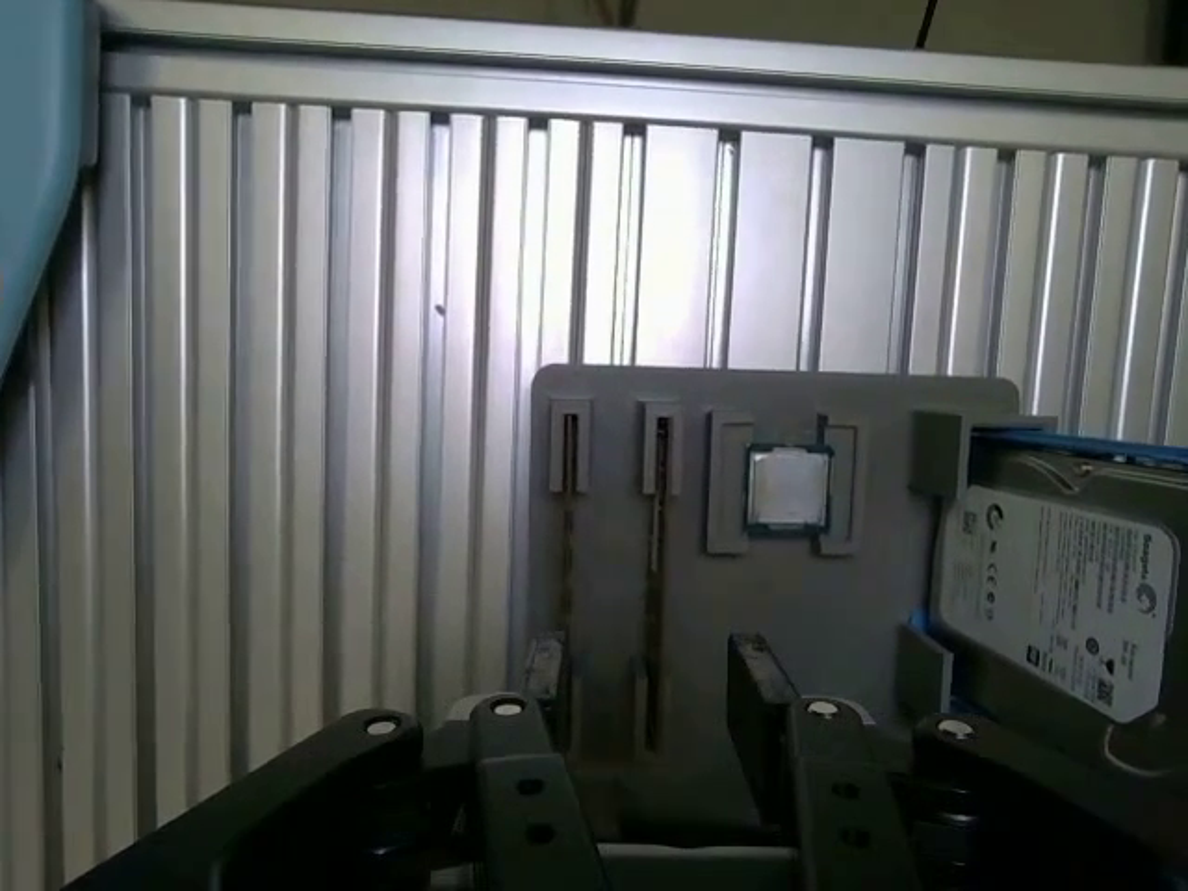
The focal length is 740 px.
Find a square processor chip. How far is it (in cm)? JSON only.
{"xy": [789, 487], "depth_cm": 29.6}
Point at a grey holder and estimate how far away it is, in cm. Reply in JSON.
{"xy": [854, 633], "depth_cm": 31.4}
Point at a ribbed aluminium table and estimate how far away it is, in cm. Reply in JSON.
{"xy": [281, 372], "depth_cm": 30.3}
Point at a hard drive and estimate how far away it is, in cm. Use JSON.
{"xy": [1058, 594], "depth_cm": 23.3}
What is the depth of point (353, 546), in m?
0.31
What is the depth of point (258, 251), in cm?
29.9
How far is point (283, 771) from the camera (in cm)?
9.2
